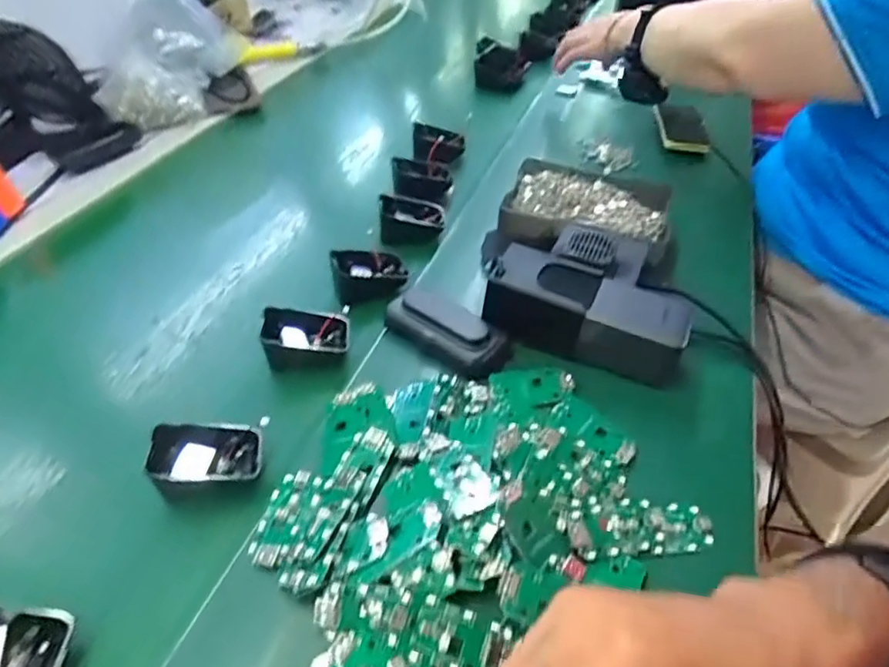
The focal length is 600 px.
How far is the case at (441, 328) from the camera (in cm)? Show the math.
Opposite edges: (392, 300), (503, 366)
True span ≈ 10.5 cm
Apparent span = √((503 − 392)² + (366 − 300)²) = 129 px
Depth = focal length × true span ÷ apparent span = 600 × 10.5 ÷ 129 = 48.8 cm
